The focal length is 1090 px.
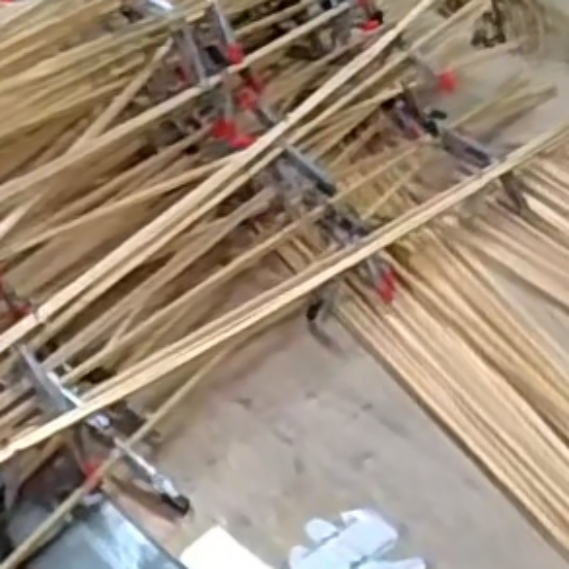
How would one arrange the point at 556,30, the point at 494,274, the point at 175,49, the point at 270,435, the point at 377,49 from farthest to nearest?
1. the point at 556,30
2. the point at 377,49
3. the point at 494,274
4. the point at 175,49
5. the point at 270,435

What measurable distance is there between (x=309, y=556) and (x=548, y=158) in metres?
0.389

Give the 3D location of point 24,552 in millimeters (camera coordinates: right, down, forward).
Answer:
(-119, 122, 501)

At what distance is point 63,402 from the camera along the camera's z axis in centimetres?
51.8

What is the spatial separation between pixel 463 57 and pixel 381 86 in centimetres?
20.5

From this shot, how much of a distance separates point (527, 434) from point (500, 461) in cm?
2.6

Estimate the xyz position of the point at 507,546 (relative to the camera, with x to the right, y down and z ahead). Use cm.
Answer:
(10.5, 12.4, 53.7)

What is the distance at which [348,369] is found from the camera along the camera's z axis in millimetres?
627

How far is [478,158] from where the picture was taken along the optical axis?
79.6 centimetres

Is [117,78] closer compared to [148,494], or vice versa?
[148,494]

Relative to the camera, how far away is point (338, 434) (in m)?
0.583

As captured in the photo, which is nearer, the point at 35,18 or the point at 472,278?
the point at 35,18

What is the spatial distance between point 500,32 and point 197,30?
1.351 feet

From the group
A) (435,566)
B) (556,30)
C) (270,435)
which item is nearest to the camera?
(435,566)

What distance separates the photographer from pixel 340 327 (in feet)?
2.139

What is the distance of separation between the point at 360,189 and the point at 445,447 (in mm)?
230

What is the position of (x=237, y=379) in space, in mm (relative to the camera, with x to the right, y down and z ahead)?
(-26, 53, 615)

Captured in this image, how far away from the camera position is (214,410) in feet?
1.949

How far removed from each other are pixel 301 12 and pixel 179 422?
1.174 feet

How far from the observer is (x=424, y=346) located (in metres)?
0.646

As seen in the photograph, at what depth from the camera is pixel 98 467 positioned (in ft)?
1.777

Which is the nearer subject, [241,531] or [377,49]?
[241,531]

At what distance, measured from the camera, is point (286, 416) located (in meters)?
0.590
